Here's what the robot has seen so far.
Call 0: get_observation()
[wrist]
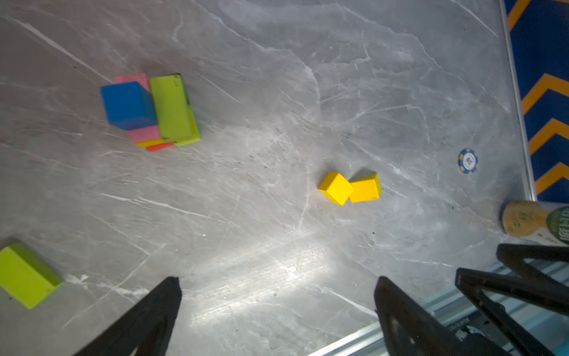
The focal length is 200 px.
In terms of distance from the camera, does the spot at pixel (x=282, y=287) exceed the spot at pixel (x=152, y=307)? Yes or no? Yes
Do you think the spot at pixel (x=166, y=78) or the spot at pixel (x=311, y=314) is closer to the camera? The spot at pixel (x=166, y=78)
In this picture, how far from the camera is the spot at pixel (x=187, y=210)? 9.9 inches
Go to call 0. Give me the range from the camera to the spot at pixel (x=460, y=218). 13.5 inches
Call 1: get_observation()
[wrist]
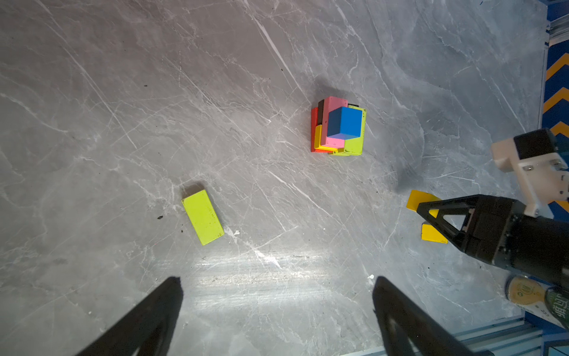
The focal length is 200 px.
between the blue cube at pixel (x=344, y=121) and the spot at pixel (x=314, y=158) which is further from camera The spot at pixel (x=314, y=158)
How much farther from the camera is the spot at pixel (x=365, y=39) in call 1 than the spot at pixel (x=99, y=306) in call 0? 3.7 inches
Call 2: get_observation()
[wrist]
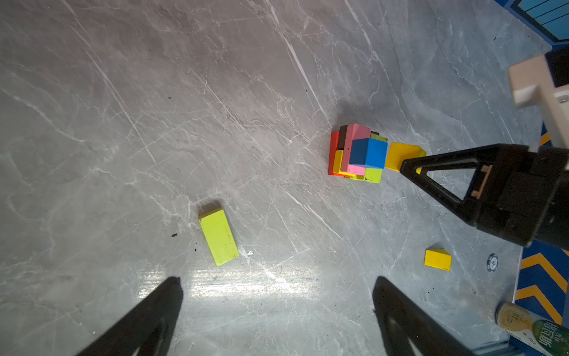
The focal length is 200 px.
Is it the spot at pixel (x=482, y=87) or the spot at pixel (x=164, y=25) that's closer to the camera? The spot at pixel (x=164, y=25)
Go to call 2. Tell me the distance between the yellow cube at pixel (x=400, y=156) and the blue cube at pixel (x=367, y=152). 1.5 inches
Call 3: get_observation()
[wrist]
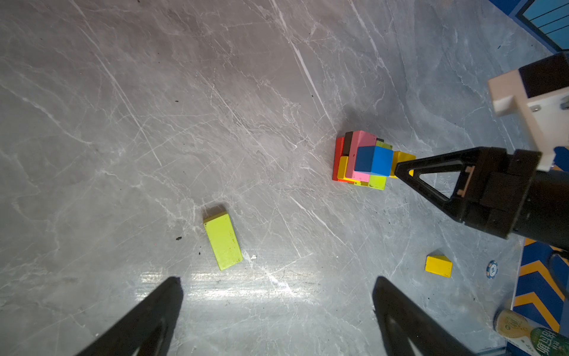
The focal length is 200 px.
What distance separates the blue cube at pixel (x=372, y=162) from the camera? 9.2 inches
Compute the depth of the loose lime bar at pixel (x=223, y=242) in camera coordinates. 9.5 inches
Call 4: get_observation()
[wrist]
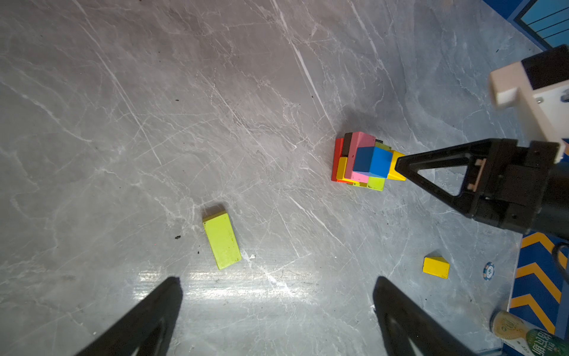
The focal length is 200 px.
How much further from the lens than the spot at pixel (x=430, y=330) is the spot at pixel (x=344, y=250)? 10.2 inches
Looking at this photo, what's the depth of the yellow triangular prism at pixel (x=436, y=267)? 15.0 inches
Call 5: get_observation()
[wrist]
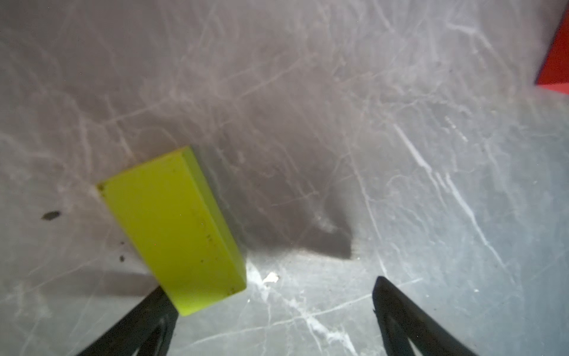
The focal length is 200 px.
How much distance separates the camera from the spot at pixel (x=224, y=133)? 3.2 inches
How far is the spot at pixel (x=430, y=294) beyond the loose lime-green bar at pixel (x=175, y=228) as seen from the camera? 2.0 inches
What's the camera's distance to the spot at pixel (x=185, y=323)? 4.1 inches
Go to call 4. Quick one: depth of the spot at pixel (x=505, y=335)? 18.2 inches
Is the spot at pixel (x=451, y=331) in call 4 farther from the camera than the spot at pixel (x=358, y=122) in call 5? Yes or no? Yes
